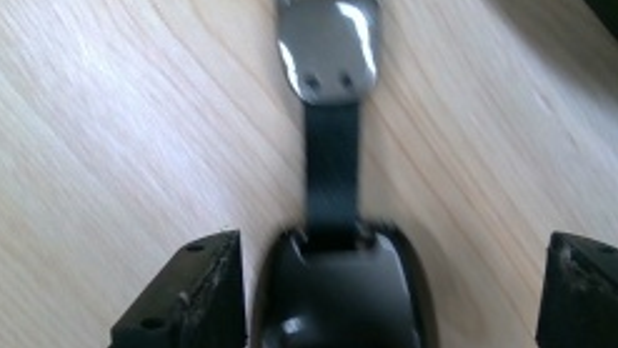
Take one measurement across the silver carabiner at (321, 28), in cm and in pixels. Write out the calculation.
Real size: about 2.0 cm
Edges: (278, 28), (379, 28)
Size in pixels = 379 - 278 = 101 px
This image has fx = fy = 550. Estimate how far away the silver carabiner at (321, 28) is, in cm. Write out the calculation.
Depth = focal length * real size / size in pixels = 550 * 2.0 / 101 = 10.9 cm
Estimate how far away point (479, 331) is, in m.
0.13
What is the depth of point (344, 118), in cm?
10.8
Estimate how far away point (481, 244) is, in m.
0.12
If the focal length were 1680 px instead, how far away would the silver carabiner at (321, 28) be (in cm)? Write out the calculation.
Depth = focal length * real size / size in pixels = 1680 * 2.0 / 101 = 33.3 cm
